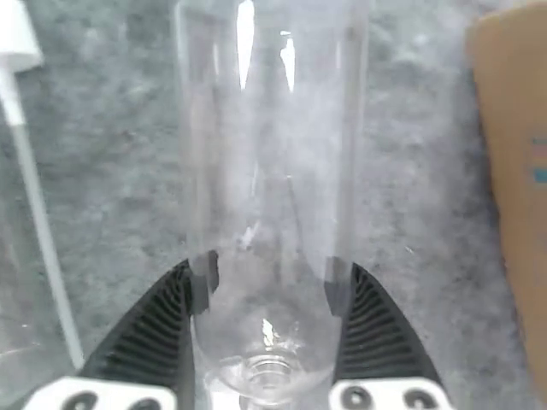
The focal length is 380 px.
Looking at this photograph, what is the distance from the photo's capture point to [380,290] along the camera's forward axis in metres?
0.11

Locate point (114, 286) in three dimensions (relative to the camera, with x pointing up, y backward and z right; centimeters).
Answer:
(-3.0, -14.4, -6.2)

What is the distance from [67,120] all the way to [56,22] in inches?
1.24

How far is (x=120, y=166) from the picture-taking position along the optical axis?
0.447 feet

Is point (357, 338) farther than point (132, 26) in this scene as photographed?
No

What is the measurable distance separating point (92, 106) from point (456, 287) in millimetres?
150

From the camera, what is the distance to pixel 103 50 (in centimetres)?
12.9

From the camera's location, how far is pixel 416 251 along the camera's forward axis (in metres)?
0.15

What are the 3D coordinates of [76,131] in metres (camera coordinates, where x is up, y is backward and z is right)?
(0.025, -0.133, -0.071)

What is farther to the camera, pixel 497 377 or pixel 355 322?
pixel 497 377

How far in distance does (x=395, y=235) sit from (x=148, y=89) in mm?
104

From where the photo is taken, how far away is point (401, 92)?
137mm

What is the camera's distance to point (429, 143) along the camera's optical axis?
141mm

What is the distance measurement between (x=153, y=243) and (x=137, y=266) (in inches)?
0.43

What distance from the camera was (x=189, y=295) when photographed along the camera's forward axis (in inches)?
4.48

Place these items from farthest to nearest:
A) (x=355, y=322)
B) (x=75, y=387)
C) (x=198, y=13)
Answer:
(x=198, y=13) → (x=355, y=322) → (x=75, y=387)

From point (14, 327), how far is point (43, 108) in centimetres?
8.2

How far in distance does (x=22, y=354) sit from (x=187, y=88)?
11.9cm

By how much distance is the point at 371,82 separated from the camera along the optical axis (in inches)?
5.35

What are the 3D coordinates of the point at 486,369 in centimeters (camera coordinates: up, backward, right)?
(-6.7, -15.8, 8.4)

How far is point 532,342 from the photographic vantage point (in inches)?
5.90

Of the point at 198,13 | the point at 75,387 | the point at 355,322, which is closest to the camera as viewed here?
the point at 75,387
